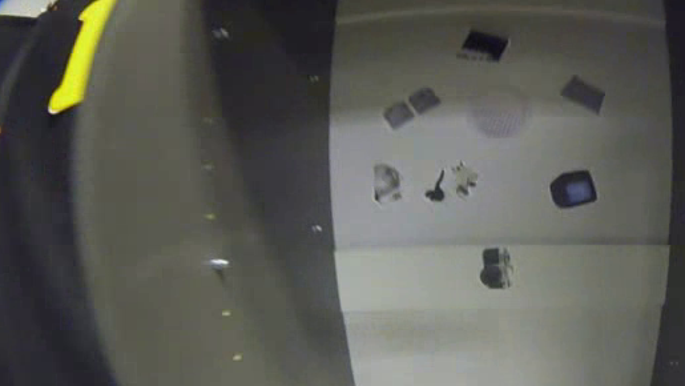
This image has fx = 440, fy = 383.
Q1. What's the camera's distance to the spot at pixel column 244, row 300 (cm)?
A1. 29.3 cm

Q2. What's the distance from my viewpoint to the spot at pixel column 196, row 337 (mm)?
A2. 236 mm

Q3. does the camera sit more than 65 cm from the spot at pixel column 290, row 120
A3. No

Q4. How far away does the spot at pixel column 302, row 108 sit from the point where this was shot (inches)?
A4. 16.1 in

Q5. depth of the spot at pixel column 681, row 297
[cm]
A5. 30.9 cm

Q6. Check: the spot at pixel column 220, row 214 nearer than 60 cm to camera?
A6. Yes

